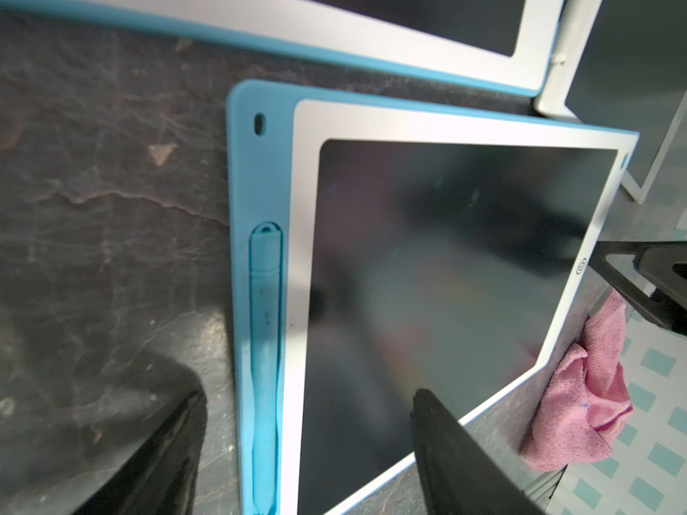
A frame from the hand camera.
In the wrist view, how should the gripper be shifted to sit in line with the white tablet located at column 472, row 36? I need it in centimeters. 5.6 to the right, then 10.2 up
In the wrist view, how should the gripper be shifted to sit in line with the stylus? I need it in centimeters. 1.1 to the left, then 5.2 up
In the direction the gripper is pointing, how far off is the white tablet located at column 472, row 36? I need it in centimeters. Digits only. 5.7
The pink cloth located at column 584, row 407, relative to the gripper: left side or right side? right
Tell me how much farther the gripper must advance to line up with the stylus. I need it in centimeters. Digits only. 1.5
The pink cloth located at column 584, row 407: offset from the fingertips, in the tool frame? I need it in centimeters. 27.2 to the right, then 17.6 down, then 12.8 forward
